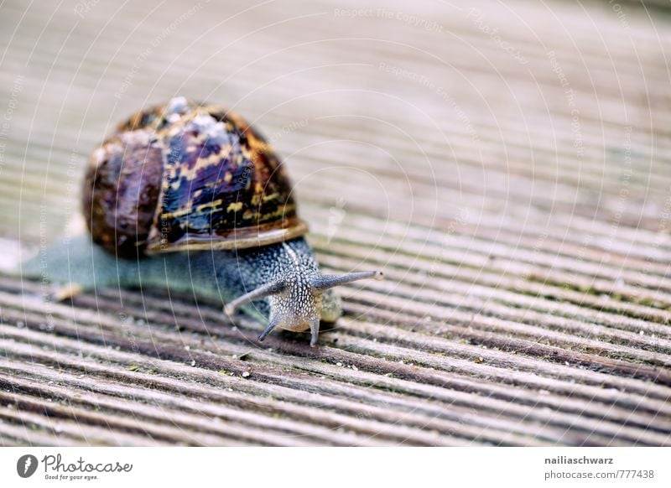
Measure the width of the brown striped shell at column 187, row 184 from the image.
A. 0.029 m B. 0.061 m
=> A
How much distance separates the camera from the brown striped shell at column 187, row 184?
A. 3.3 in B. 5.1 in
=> B
